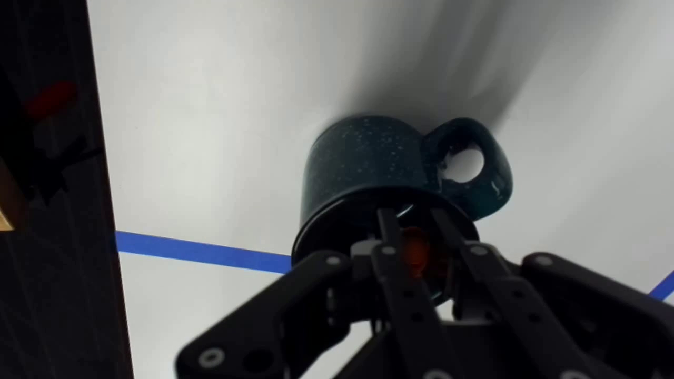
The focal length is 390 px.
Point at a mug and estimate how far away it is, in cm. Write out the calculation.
Position in the image: (370, 153)
Opposite edges: (305, 170), (508, 166)
Size in pixels = √((508 − 305)² + (170 − 166)²) = 203 px
True size ≈ 12.1 cm
Distance from the camera = focal length × true size ÷ size in pixels = 390 × 12.1 ÷ 203 = 23.2 cm
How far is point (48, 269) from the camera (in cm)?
148.3
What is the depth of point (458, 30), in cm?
23.0
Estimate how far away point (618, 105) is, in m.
0.27
